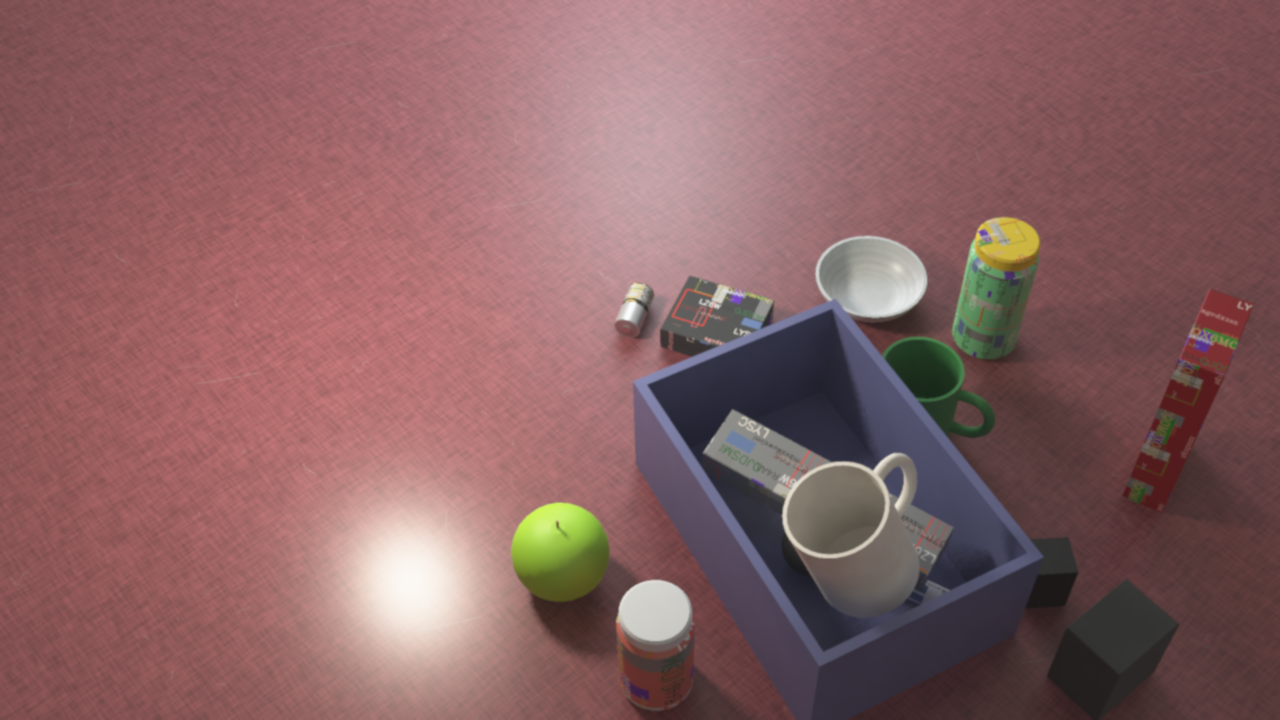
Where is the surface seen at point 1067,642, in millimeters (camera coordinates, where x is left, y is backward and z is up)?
(-331, -1140, -219)

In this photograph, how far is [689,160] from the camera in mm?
1588

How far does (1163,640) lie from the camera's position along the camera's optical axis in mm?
1130

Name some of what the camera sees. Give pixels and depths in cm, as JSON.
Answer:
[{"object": "jar", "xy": [656, 645], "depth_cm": 109.6}, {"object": "box", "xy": [1111, 649], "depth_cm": 111.8}]

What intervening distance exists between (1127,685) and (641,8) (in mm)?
983

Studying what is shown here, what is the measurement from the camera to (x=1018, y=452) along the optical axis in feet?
4.378

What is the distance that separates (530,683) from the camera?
47.10 inches

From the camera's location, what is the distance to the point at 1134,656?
3.655 ft

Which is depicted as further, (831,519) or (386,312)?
(386,312)

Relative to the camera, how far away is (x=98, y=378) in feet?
4.621

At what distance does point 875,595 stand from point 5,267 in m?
0.955

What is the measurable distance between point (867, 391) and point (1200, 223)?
472 mm

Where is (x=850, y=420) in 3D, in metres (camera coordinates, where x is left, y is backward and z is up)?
(-0.192, -1.343, -0.055)

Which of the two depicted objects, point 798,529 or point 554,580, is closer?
point 798,529

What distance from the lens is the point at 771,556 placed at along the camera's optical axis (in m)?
1.266

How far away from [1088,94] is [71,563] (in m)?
1.161

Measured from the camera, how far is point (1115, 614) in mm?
1137

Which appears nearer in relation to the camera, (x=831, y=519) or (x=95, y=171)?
(x=831, y=519)
